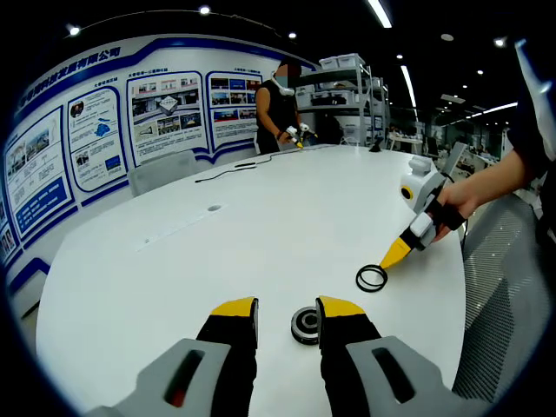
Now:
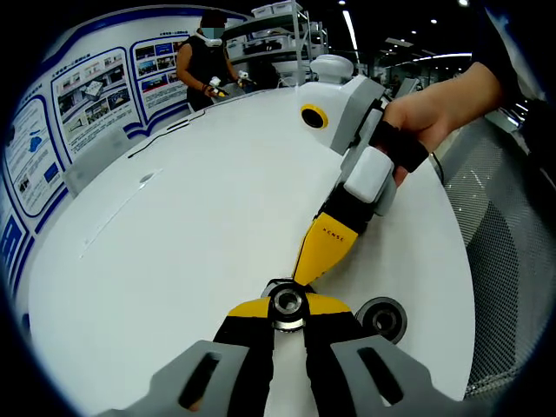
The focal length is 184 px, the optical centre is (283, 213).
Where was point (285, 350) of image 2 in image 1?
[301, 358]
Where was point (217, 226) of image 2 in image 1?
[274, 265]
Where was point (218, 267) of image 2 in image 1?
[269, 293]
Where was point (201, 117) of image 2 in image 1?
[268, 163]
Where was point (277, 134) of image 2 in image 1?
[334, 197]
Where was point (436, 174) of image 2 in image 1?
[462, 246]
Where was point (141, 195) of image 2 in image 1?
[208, 222]
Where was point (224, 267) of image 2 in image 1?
[273, 294]
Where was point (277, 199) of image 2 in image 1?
[324, 254]
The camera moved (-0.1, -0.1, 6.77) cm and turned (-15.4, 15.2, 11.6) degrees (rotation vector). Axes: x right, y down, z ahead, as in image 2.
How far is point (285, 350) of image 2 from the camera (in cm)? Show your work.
Match in image 1: (301, 358)
Lens distortion: too large to triangulate
Estimated depth ≈ 10.7 cm
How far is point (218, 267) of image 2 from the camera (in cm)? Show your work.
Match in image 1: (269, 293)
Lens distortion: too large to triangulate
Estimated depth ≈ 16.6 cm
